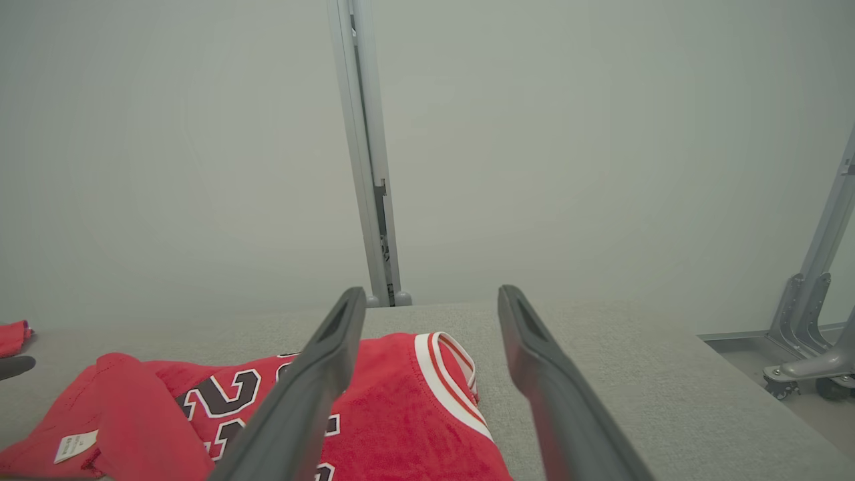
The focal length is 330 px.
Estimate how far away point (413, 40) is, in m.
0.571
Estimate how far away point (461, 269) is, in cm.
73.8
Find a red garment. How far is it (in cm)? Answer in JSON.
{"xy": [401, 414], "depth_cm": 21.4}
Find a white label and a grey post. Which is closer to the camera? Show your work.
White label: pixel (73, 446), depth: about 23.7 cm
Grey post: pixel (365, 166), depth: about 65.0 cm
Comparison: 23.7 < 65.0
Answer: white label
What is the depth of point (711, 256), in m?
0.715
